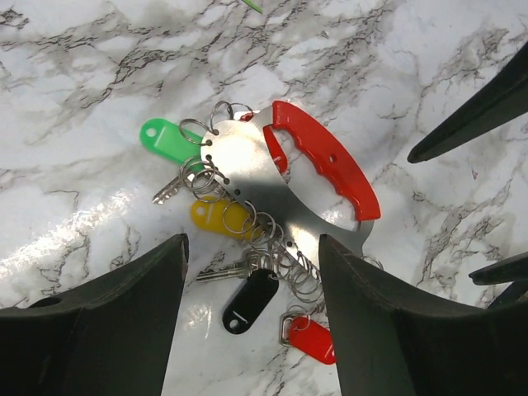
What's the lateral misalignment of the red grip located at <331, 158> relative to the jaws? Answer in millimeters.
Right: 55 millimeters.
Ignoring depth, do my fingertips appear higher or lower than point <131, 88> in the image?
Lower.
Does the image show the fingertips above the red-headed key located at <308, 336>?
Yes.
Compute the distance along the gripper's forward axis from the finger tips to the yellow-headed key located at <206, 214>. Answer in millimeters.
48 millimeters.
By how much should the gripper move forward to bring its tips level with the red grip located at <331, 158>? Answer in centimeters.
9.9 centimeters.
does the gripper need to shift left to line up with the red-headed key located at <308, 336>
No.
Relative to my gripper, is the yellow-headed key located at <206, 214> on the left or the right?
Left.
